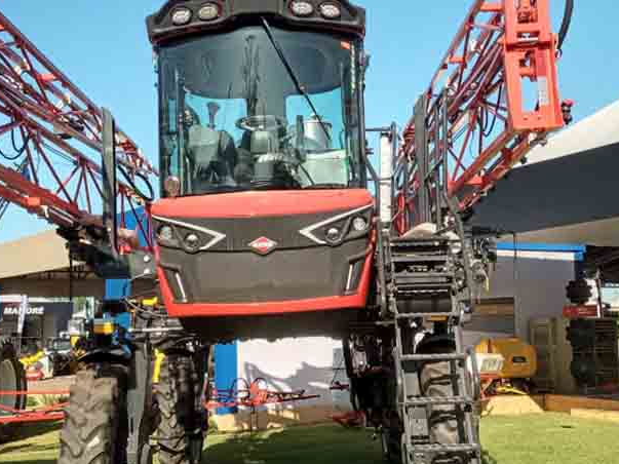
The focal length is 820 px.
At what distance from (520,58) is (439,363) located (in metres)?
3.11

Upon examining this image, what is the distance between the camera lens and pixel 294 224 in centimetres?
555

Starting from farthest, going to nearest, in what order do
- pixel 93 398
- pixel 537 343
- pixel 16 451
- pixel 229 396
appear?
1. pixel 537 343
2. pixel 229 396
3. pixel 16 451
4. pixel 93 398

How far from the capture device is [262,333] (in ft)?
21.0

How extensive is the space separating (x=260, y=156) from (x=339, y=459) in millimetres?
4901

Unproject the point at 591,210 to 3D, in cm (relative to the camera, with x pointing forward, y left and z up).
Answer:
(1418, -474, 36)

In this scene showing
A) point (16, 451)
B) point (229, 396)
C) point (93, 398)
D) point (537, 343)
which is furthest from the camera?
point (537, 343)

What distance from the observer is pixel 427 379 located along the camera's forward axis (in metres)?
5.43

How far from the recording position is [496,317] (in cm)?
1806

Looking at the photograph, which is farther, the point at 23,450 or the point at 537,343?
the point at 537,343

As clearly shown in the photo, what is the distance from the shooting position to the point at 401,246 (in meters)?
5.70

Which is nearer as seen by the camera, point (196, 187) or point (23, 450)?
point (196, 187)

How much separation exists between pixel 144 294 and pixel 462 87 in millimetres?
4298

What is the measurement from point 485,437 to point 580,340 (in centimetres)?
603

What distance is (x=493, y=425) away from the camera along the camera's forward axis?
12559 millimetres

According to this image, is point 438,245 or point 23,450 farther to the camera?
point 23,450

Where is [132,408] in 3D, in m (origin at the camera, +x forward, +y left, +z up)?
(5.82, 1.27, -1.27)

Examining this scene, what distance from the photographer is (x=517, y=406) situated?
14.6 metres

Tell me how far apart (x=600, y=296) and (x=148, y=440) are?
16.4 m

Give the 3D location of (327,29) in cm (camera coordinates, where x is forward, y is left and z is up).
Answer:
(605, -13, 149)

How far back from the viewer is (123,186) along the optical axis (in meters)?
8.50

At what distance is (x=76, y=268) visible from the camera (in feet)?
26.2

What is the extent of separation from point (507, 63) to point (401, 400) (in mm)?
3390
